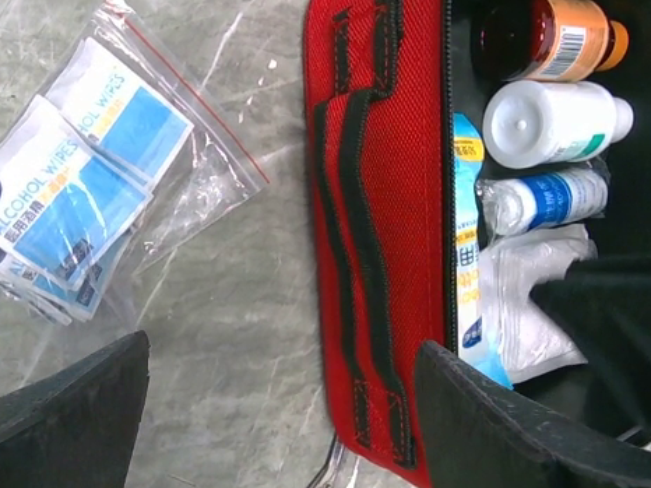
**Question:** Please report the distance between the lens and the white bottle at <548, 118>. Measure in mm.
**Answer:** about 290 mm

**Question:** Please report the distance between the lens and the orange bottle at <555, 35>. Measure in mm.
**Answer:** about 283 mm

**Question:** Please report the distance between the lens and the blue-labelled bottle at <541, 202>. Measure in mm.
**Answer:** about 306 mm

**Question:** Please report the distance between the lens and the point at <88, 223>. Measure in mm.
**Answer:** about 192 mm

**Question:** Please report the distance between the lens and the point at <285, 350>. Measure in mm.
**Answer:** about 266 mm

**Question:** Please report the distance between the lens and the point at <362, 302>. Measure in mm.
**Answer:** about 227 mm

